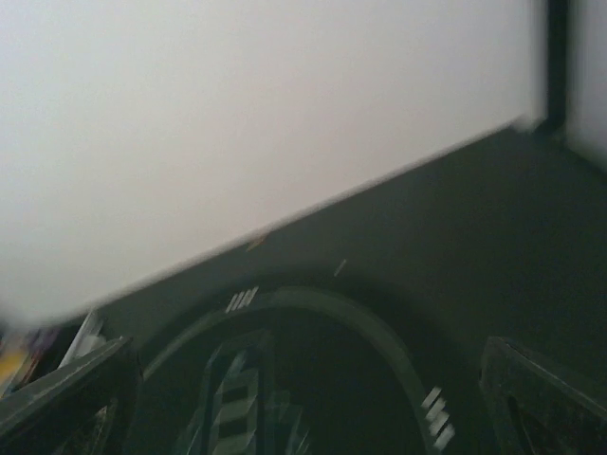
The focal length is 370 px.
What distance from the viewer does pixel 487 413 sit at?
11.67 inches

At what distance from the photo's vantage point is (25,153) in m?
0.486

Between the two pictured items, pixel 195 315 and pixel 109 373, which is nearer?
pixel 109 373

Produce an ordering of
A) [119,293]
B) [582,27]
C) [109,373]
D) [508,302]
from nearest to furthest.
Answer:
[109,373] < [508,302] < [582,27] < [119,293]

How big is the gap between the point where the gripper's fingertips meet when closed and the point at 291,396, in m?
0.315

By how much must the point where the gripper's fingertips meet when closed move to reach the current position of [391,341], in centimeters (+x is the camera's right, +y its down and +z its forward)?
(9.0, 8.1, 27.9)

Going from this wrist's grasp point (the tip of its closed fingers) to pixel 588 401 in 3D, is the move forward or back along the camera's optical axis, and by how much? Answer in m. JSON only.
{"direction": "back", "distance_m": 0.036}

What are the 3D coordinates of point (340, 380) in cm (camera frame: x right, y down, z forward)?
(4.0, 15.1, 36.9)

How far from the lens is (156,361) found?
0.498 meters

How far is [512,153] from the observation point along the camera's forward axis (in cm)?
49.2

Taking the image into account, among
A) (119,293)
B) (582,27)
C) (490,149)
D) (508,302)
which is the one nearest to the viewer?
(508,302)

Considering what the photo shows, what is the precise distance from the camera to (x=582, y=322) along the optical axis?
1.030ft

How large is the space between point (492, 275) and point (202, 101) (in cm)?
39.6

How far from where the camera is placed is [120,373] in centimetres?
8.5

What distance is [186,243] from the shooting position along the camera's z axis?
0.604m

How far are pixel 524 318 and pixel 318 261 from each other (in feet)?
0.814

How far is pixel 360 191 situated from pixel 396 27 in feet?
0.740

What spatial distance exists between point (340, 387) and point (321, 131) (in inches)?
12.92

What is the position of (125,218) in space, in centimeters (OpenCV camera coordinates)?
(-26.5, -1.6, 56.4)

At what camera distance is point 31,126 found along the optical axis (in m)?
0.467

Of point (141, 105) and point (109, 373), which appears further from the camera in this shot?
point (141, 105)

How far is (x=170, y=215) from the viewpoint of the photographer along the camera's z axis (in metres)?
0.570

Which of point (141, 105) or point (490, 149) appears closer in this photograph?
point (141, 105)

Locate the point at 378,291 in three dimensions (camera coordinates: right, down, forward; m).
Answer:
(0.091, 0.072, 0.425)

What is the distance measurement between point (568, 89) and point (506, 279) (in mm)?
290

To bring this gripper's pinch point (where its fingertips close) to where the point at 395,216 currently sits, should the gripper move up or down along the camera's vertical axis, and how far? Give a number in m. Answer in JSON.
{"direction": "up", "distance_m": 0.050}

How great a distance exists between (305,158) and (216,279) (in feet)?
0.741
